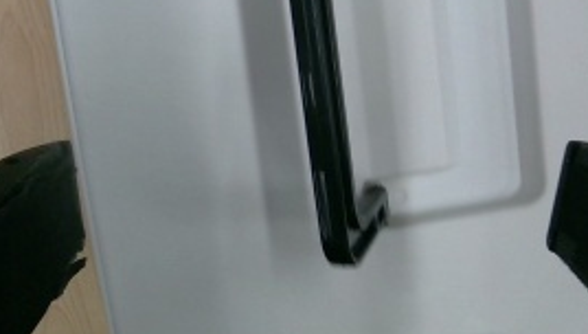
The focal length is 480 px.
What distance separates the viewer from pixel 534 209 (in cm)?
16.5

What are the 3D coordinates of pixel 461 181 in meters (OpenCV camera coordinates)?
(0.057, 0.005, 0.165)

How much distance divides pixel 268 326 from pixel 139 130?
74 millimetres

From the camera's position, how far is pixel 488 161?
16.6 cm

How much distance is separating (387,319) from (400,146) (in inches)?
2.26

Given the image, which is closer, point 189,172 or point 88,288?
point 189,172

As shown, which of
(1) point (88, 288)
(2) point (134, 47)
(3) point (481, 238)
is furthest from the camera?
(1) point (88, 288)

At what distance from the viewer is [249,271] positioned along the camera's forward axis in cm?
15.3

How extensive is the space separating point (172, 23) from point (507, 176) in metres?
0.122

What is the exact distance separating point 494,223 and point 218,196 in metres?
0.092

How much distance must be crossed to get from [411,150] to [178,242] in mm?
82

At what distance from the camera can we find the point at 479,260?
0.164m

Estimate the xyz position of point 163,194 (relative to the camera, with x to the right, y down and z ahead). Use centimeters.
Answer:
(-4.0, 0.8, 14.6)

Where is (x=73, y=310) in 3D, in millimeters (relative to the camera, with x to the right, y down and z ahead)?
(-133, 87, 290)

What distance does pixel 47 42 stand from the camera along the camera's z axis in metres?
0.262

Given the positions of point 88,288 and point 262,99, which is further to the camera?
point 88,288

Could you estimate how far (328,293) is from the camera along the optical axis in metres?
0.158

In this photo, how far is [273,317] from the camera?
15.7cm

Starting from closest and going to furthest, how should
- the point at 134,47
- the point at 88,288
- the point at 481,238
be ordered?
the point at 134,47 < the point at 481,238 < the point at 88,288

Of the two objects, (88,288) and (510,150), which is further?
(88,288)

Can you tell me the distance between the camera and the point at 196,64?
14.0cm

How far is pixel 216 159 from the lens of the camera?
0.146 meters
